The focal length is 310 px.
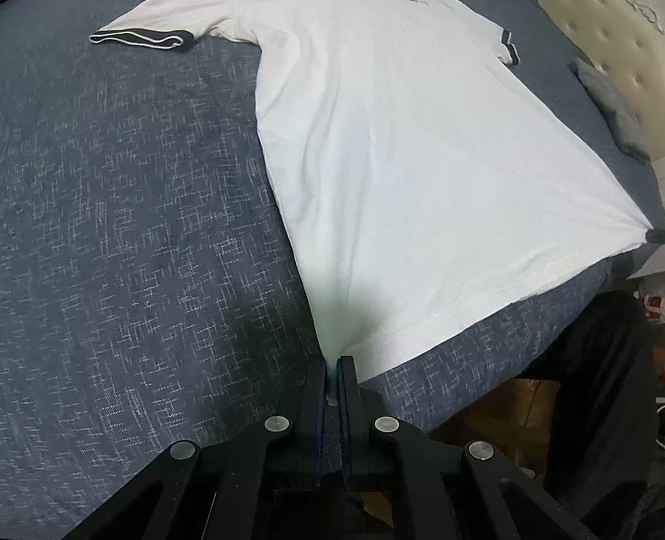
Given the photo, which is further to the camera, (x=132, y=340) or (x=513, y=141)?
(x=513, y=141)

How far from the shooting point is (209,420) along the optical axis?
18.1cm

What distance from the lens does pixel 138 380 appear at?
172 millimetres

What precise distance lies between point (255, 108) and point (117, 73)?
17.4 centimetres

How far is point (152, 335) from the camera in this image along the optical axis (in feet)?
0.602

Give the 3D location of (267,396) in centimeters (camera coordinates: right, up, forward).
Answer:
(-4.5, -8.7, 19.7)

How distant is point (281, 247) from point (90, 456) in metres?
0.228

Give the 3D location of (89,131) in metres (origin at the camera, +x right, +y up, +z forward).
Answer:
(-0.221, 0.131, 0.195)

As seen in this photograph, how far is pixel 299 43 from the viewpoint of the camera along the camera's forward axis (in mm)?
255

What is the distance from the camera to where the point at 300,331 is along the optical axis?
0.215 meters

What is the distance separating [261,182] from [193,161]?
6.1 cm

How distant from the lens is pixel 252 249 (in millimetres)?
221

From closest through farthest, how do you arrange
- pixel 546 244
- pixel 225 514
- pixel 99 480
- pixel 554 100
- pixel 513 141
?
pixel 225 514
pixel 99 480
pixel 546 244
pixel 513 141
pixel 554 100

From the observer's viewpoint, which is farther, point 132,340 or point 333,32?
point 333,32

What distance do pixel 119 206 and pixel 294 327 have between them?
0.551 feet

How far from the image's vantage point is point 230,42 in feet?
0.830

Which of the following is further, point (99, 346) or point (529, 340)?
point (529, 340)

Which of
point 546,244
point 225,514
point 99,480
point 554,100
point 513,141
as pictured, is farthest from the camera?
point 554,100

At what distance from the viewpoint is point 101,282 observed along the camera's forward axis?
17.9cm

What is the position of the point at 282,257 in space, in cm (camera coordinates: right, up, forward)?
(-3.7, 0.9, 22.6)

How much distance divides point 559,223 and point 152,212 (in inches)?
14.55

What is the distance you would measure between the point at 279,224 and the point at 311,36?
22.2 centimetres

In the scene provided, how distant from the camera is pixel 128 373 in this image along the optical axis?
6.72 inches
